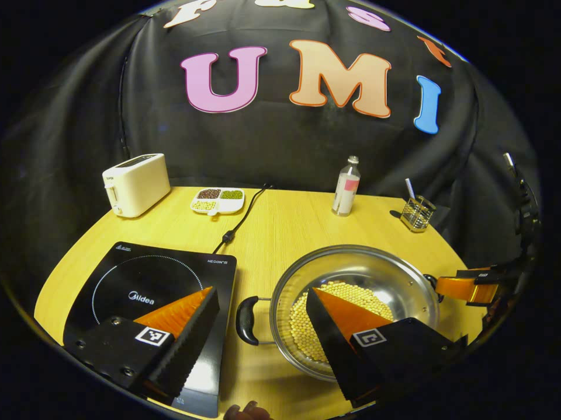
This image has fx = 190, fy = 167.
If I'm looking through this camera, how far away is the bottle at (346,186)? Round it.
~47 centimetres
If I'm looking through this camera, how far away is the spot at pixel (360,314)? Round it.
~10 centimetres
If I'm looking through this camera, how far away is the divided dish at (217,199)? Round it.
~52 centimetres
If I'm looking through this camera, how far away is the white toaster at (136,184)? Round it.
~40 centimetres
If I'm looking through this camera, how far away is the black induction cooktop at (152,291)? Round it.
~18 centimetres
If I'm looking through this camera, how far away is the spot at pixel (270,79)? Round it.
~44 centimetres
